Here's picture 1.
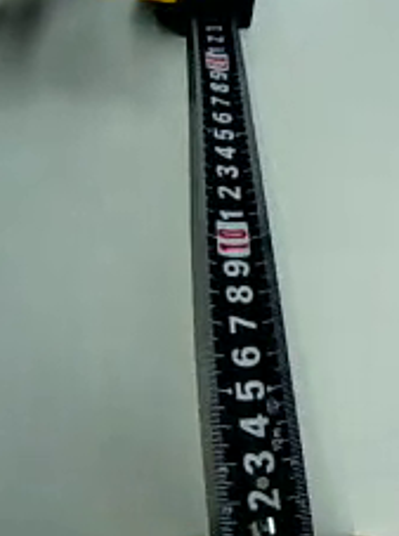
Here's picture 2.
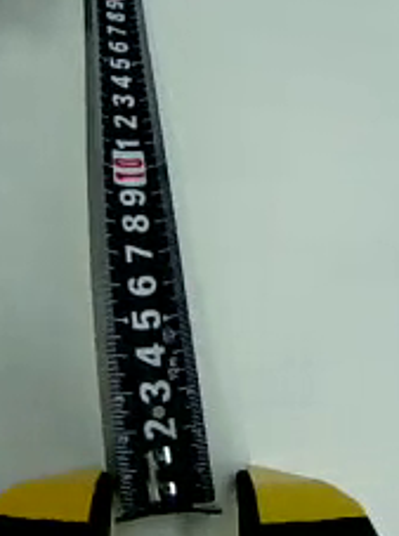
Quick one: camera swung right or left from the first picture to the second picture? Right
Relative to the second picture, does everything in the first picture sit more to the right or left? Right
